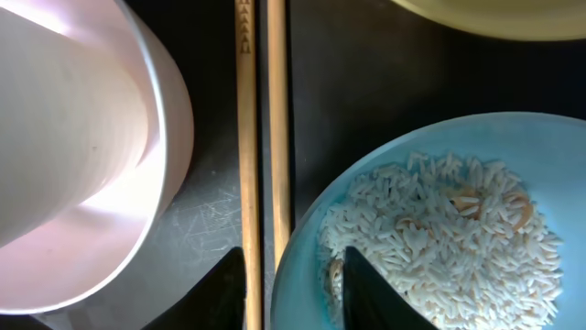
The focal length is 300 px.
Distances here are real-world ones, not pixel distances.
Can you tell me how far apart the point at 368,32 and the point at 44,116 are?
0.364 ft

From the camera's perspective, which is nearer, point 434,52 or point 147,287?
point 434,52

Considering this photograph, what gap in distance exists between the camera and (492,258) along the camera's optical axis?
11.5 centimetres

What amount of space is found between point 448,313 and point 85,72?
0.15 m

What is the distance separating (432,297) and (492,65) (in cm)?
9.3

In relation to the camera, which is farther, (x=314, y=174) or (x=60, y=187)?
(x=314, y=174)

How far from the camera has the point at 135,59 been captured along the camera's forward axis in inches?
5.00

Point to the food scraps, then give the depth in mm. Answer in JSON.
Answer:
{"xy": [439, 228], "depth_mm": 116}

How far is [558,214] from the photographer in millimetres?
115

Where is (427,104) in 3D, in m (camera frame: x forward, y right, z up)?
(0.121, 0.056, 0.024)

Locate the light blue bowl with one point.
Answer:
(311, 239)

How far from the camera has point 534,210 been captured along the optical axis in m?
0.12

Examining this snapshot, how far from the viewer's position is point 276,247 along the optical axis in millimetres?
134

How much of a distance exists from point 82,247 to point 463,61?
17.3 centimetres

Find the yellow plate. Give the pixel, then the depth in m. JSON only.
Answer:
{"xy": [513, 18], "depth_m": 0.106}

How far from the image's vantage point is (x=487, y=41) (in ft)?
0.38

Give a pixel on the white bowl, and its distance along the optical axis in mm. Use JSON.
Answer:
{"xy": [74, 137], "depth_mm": 82}

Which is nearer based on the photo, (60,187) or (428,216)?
(60,187)

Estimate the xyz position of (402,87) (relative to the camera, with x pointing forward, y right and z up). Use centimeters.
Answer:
(12.1, 4.6, 3.1)

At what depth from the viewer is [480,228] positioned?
11.5cm

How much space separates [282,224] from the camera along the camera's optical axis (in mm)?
132
